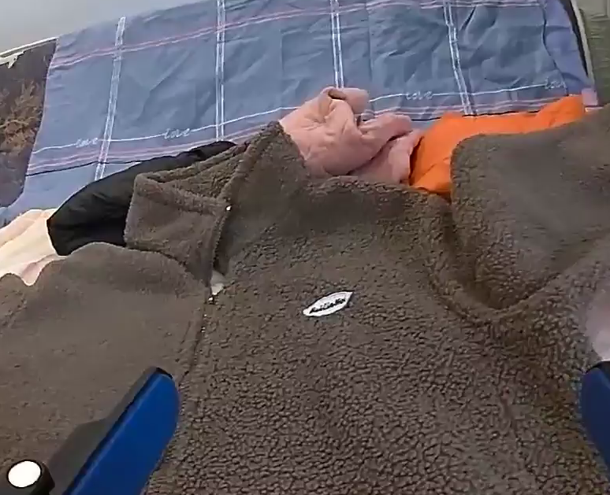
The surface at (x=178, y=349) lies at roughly 370 mm from the camera.
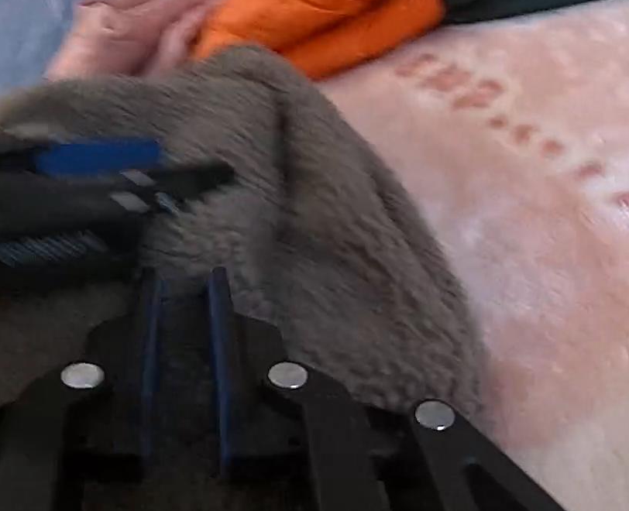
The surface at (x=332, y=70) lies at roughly 355 mm from the camera.
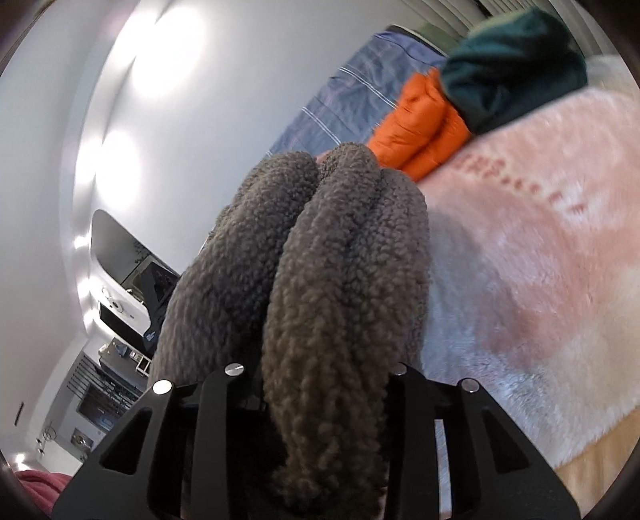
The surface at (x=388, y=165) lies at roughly 342 mm from the camera.
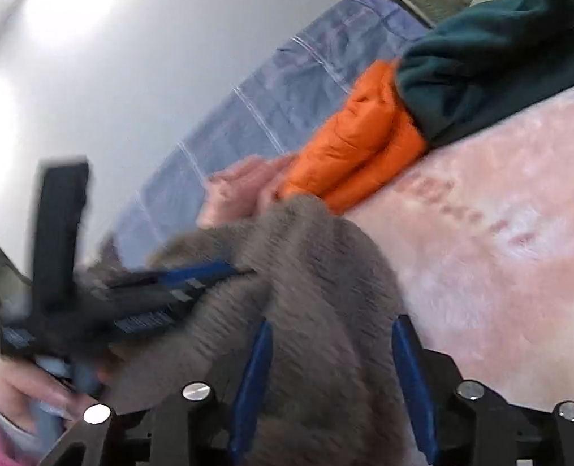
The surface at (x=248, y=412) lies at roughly 78 mm from the camera.
